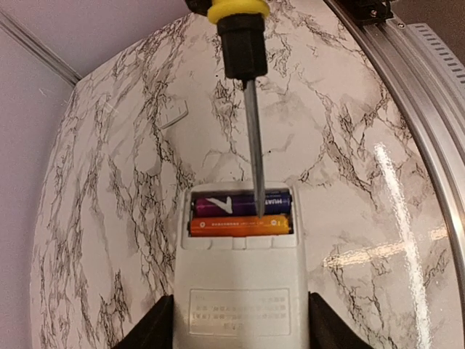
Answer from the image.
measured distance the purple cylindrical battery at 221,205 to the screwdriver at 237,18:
3 inches.
